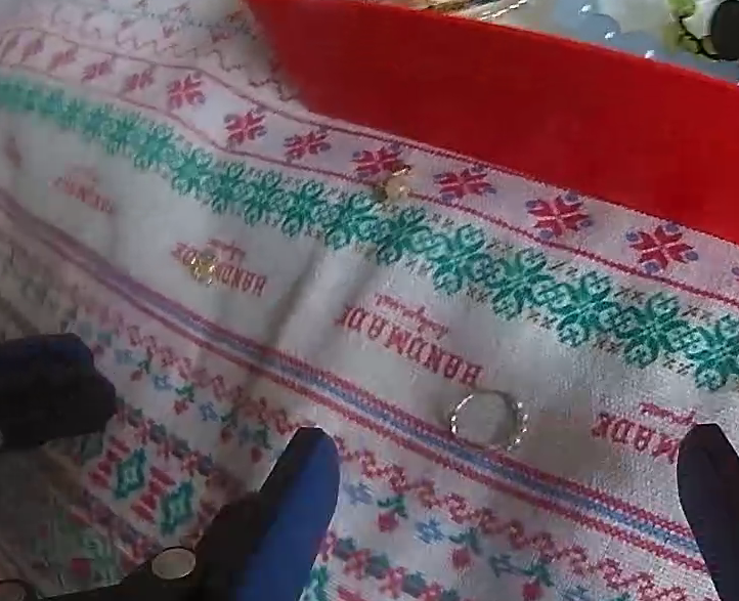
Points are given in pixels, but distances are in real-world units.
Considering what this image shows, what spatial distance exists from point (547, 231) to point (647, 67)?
59mm

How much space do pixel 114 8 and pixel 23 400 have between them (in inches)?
7.55

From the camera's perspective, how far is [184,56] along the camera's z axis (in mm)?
226

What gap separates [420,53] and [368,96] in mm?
35

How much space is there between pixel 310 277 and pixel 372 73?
2.31 inches

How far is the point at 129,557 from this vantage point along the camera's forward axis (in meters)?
0.156

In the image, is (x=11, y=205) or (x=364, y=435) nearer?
(x=364, y=435)

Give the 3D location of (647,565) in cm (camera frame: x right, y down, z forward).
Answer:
(5.6, 5.8, 11.7)

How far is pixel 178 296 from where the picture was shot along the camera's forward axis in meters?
0.192

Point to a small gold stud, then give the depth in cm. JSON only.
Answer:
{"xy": [395, 182], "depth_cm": 17.8}

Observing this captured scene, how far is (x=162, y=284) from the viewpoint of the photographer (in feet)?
0.639

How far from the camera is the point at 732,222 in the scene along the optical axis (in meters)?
0.134

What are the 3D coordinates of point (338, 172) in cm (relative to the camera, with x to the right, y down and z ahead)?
(-1.0, -3.8, 18.8)

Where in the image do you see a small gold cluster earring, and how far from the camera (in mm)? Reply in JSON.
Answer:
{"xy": [202, 265], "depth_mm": 194}

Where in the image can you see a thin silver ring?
[487,418]

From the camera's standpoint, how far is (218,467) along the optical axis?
6.43 inches

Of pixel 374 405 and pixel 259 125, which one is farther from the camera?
pixel 259 125

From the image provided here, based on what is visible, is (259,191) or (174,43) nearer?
(259,191)

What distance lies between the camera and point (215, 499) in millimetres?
160

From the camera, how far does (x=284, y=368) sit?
0.550ft

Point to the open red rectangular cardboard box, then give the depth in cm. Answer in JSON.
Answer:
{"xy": [609, 127], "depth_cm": 13.0}
